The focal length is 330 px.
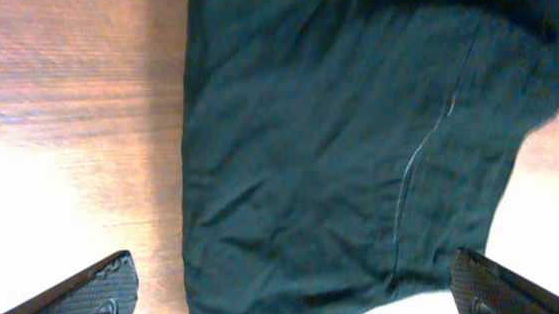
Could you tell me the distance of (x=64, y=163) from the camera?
0.197 metres

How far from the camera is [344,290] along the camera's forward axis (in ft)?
0.879

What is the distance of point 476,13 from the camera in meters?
0.219

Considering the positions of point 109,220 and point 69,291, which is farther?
point 109,220

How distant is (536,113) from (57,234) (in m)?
0.372

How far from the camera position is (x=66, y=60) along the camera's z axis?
0.579 ft

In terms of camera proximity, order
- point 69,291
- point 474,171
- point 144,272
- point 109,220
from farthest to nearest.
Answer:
point 474,171
point 144,272
point 109,220
point 69,291

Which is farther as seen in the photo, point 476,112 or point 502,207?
point 502,207

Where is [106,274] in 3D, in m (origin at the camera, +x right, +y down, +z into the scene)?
(-0.043, 0.030, 0.084)

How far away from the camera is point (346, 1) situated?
0.644 feet

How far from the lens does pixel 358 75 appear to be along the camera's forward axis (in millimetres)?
214

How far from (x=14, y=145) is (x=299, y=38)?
0.173 meters

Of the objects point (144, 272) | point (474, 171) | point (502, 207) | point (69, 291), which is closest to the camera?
point (69, 291)

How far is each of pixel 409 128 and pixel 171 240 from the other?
0.629 ft

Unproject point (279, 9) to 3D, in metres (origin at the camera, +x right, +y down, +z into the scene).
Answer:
(0.000, -0.086, 0.189)

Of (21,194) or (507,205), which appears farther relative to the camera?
(507,205)

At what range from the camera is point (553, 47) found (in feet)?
0.808

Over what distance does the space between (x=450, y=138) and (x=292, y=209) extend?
13.8cm

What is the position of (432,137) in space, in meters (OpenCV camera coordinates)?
(0.120, -0.015, 0.247)

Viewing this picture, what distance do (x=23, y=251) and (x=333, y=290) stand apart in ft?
0.715

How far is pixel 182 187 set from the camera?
22.1 cm

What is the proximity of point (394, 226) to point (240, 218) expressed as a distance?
0.131 m

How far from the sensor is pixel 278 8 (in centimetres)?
18.8
